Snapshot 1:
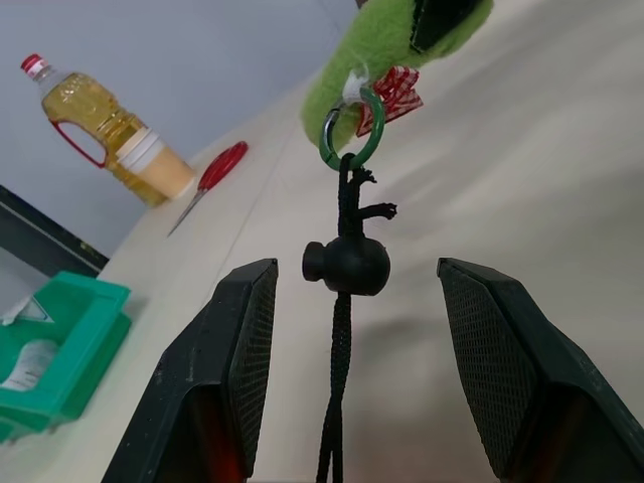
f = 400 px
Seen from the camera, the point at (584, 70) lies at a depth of 7.9 in.
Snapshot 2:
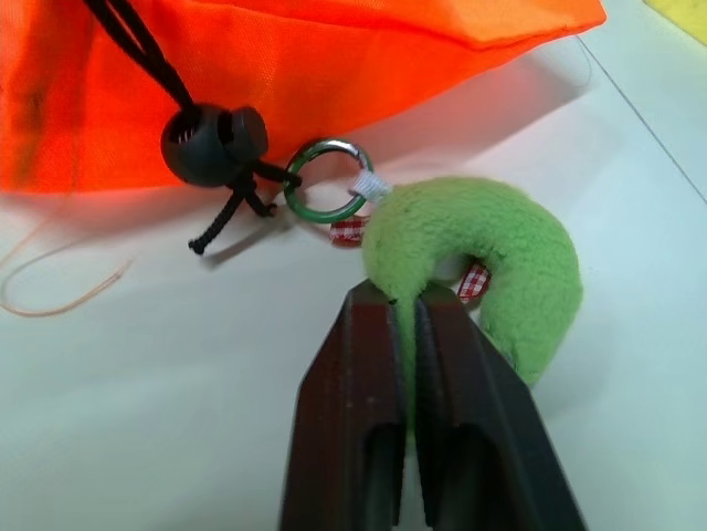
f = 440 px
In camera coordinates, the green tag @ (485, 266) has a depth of 3.9 in.
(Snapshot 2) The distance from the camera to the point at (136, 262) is 4.2 in.
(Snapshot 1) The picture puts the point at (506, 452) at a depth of 2.7 in.
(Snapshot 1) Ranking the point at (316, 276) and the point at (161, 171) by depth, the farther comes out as the point at (161, 171).
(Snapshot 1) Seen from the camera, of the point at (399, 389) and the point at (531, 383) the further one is the point at (399, 389).
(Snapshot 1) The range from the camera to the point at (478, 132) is 8.8 in.
